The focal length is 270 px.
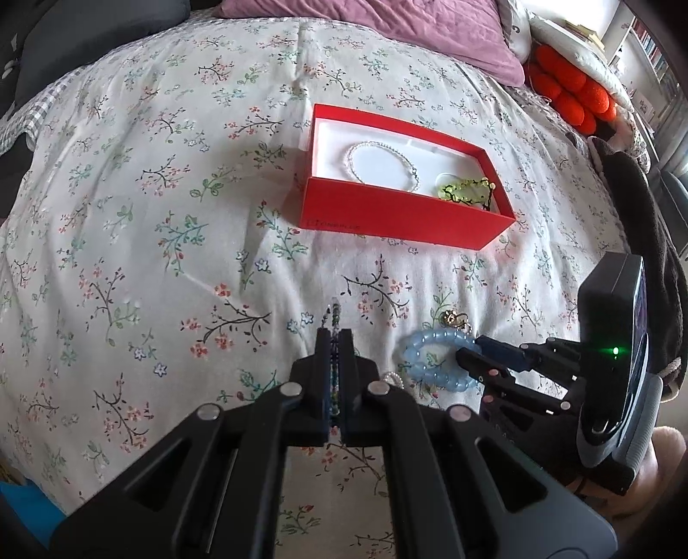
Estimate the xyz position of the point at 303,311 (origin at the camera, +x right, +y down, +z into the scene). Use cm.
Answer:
(-1.9, 2.7, 17.5)

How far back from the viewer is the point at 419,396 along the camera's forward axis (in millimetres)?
166

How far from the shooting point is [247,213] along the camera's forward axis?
19.0cm

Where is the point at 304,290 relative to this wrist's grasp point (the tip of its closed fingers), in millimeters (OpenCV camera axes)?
(-19, -21, 51)

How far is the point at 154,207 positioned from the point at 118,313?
92 millimetres

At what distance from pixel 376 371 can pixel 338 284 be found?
10.2 centimetres

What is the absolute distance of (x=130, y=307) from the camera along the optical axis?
0.480 feet

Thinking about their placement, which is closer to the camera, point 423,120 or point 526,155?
point 423,120

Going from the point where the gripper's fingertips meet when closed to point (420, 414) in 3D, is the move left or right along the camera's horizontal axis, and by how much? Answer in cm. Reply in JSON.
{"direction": "right", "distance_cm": 2.5}

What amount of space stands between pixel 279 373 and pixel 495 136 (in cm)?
44.3

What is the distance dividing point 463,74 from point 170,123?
510 millimetres

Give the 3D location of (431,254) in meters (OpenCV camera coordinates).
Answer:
(0.084, -0.014, 0.215)

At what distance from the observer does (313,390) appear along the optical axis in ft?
0.257

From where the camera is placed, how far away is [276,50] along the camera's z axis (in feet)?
0.891

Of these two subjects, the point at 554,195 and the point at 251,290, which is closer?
the point at 251,290

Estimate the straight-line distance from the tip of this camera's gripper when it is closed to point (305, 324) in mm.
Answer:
45

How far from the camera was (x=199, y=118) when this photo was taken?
224 millimetres

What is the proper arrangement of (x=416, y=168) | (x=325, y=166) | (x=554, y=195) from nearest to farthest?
1. (x=325, y=166)
2. (x=416, y=168)
3. (x=554, y=195)

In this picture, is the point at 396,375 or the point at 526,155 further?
the point at 526,155

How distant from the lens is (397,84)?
303 mm

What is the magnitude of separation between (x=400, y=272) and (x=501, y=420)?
0.131 metres

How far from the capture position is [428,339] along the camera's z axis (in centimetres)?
18.7

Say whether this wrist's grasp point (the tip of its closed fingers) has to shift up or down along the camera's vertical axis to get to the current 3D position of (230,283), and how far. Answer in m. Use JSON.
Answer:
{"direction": "up", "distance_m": 0.026}

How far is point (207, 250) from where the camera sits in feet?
0.574

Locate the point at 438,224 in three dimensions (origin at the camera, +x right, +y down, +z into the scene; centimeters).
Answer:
(8.3, -3.7, 19.6)

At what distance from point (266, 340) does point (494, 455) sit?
142 millimetres

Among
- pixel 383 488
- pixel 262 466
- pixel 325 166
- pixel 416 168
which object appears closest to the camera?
pixel 262 466
